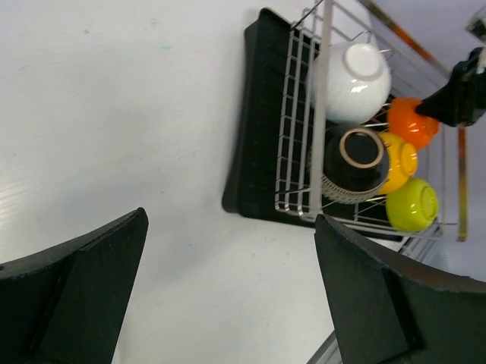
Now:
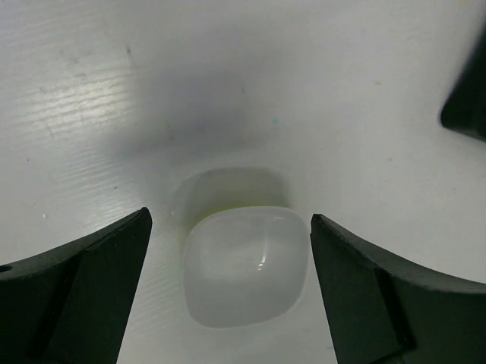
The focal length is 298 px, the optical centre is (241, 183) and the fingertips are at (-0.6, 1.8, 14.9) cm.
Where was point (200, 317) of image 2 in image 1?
out of view
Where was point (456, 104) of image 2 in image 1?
[227, 193]
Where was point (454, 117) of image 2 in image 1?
[227, 203]
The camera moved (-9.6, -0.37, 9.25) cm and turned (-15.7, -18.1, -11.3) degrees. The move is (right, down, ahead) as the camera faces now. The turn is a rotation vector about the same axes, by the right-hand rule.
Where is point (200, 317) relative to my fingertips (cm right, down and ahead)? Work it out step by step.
Same point in image 1: out of view, so can't triangulate
Depth by eye ≈ 22.4 cm
Right of the camera = (x - centre x) * depth / focal length = (200 - 241) * 22.4 / 298 = -3.1 cm
Down from the camera = (y - centre y) * depth / focal length = (317 - 183) * 22.4 / 298 = 10.1 cm
From the fingertips = (right, down, depth) - fingertips = (-3.1, 10.1, 22.4) - (-0.6, 1.8, 14.9) = (-2.5, 8.3, 7.5) cm
Between the fingers? no
